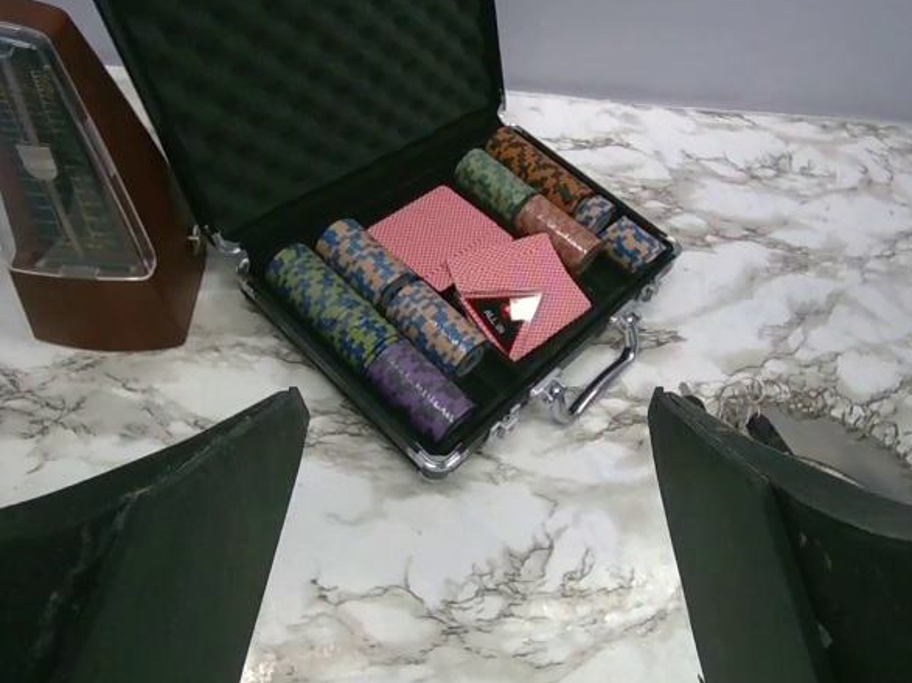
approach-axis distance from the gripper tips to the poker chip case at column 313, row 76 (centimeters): 33.9
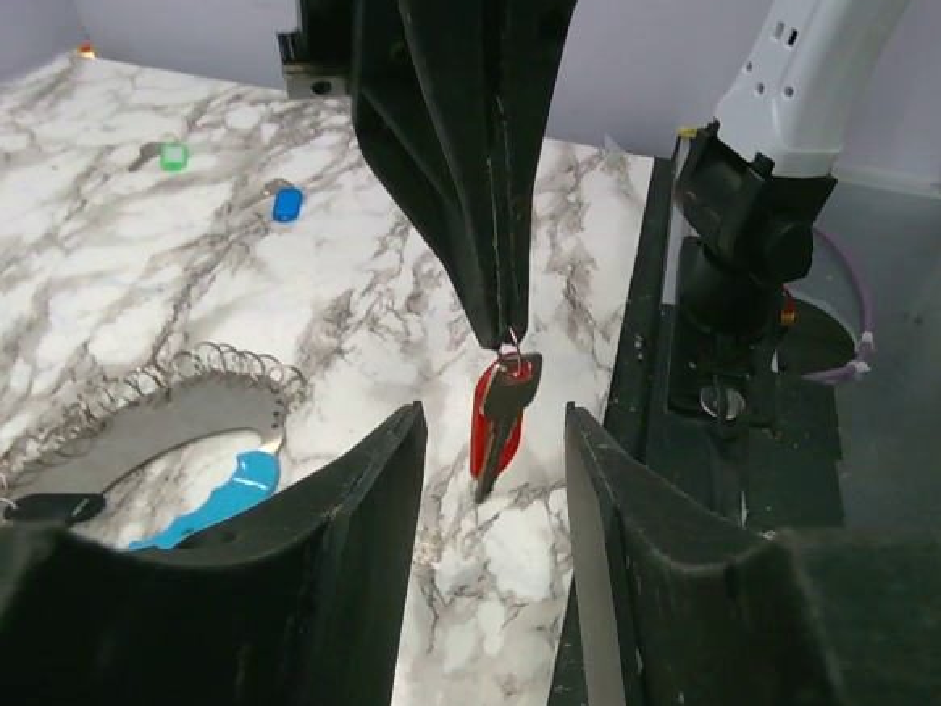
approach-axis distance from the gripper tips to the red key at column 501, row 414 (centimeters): 2.4
